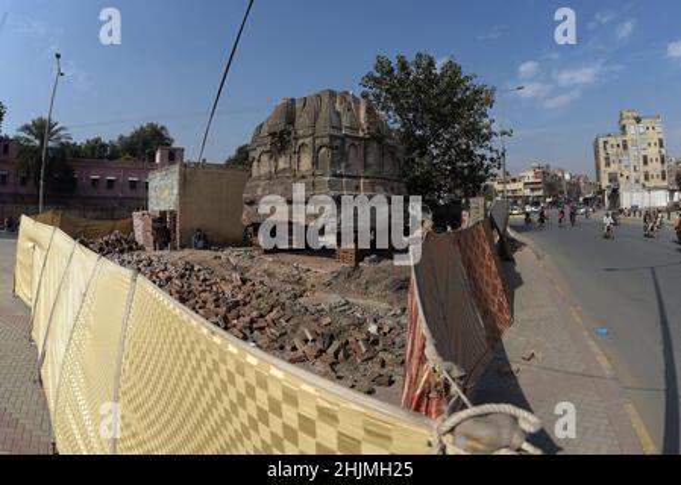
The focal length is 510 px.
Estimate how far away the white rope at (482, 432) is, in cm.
184.6
